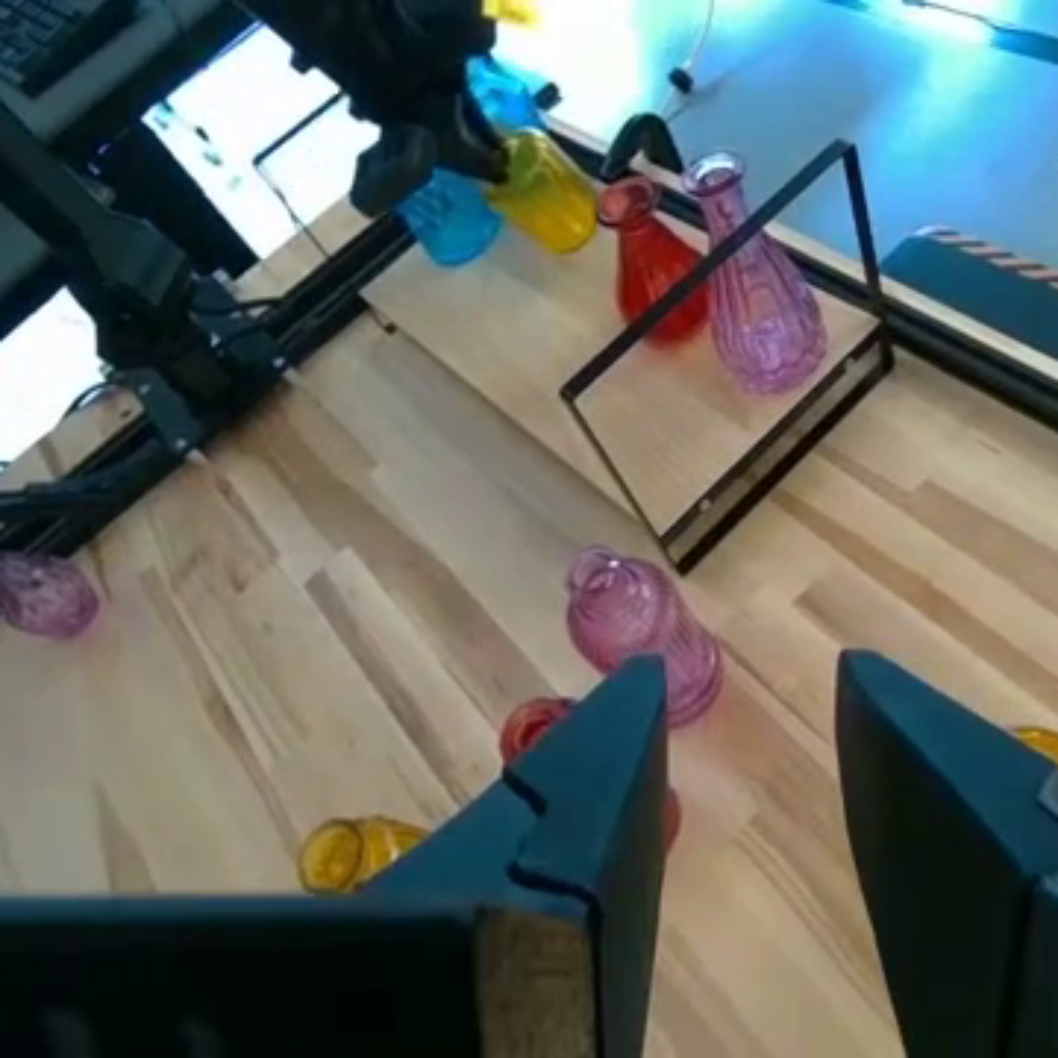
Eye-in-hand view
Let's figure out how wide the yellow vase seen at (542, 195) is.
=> About 78mm.
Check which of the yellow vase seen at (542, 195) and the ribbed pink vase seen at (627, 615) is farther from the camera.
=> The yellow vase.
